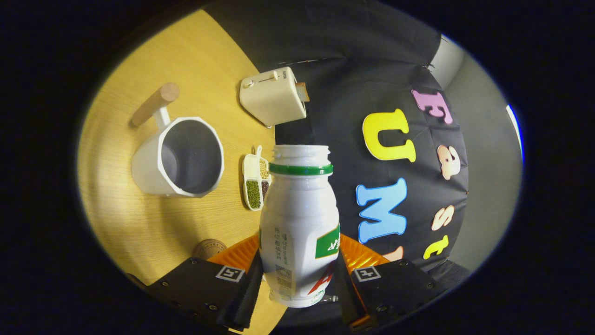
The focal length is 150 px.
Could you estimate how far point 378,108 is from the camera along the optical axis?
0.73 meters

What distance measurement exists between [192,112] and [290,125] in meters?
0.60

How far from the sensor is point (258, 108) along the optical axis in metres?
0.39

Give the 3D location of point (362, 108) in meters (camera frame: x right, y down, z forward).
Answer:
(0.344, -0.423, 0.744)

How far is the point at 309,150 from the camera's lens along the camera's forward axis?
82 millimetres

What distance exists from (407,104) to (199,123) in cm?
109.1

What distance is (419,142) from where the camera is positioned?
26.96 inches

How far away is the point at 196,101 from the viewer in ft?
0.71

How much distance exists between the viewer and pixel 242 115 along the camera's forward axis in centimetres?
41.4

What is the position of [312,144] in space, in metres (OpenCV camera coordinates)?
(0.053, -0.171, 0.749)

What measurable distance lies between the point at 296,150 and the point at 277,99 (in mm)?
366

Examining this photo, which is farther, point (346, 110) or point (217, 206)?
point (346, 110)

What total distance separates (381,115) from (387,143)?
0.20m

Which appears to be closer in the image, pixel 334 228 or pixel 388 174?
pixel 334 228

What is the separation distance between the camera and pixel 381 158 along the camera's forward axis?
703 mm

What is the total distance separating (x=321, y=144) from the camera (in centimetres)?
74.4

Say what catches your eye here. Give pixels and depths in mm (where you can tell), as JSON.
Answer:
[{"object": "cup", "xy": [179, 158]}, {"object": "cream toaster", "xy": [274, 97], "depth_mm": 357}, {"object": "bottle", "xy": [299, 224], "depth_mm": 78}, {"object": "coaster", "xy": [210, 247], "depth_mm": 193}, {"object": "desk", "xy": [195, 56]}]
